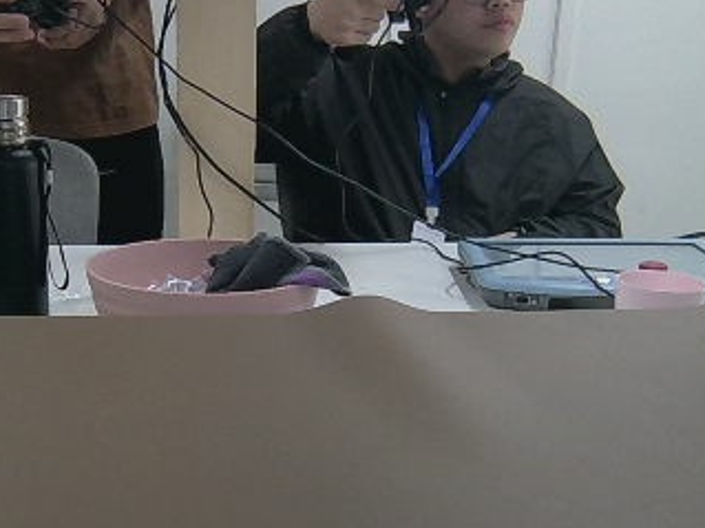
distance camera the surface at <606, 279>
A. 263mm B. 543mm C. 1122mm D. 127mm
C
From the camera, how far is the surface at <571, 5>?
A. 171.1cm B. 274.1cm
B
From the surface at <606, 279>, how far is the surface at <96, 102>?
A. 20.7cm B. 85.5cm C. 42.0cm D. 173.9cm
B
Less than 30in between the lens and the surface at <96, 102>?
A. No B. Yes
A
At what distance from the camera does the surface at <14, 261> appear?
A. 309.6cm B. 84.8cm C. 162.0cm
B
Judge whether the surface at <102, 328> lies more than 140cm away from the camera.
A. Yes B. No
B
